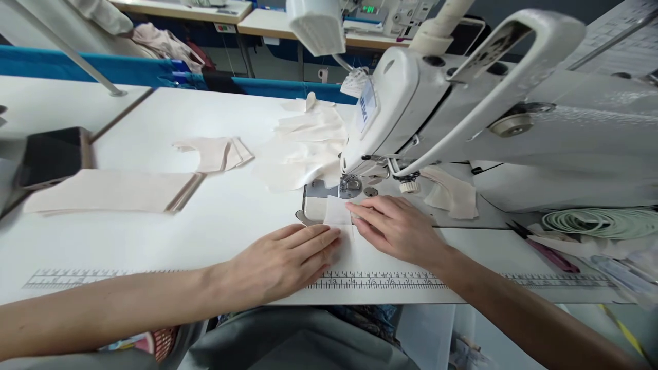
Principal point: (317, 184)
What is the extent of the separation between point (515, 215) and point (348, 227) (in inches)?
11.86

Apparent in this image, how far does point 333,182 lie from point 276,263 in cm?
18.4

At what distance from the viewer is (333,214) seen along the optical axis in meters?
0.258

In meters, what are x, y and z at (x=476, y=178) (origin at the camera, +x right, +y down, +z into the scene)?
(0.316, -0.017, 0.325)

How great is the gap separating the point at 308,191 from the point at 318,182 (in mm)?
29

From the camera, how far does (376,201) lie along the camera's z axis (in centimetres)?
21.4

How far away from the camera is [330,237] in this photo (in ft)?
0.634

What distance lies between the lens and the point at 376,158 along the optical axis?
143 mm

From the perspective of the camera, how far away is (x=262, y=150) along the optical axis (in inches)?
12.43

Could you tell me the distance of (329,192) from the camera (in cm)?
28.0

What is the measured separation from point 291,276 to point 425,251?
0.152m

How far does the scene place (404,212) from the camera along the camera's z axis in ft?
0.661

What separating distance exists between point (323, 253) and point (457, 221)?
24.7 cm

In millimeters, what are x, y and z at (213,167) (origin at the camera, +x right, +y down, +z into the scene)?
(-177, -39, 274)

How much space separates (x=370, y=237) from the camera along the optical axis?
214mm

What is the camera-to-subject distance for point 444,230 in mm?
262

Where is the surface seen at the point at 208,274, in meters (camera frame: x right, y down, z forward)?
(-0.106, 0.114, 0.157)
